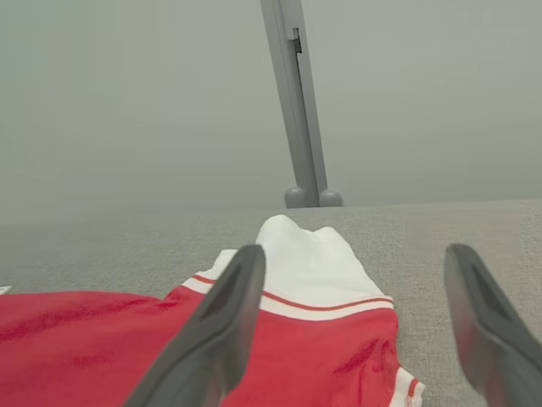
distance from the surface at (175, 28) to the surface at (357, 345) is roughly 25 inches
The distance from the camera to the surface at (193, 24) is 28 inches.
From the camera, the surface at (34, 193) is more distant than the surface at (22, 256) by 19 inches.
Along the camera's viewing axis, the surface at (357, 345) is 10 inches out.
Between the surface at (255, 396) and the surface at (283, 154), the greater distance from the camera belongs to the surface at (283, 154).
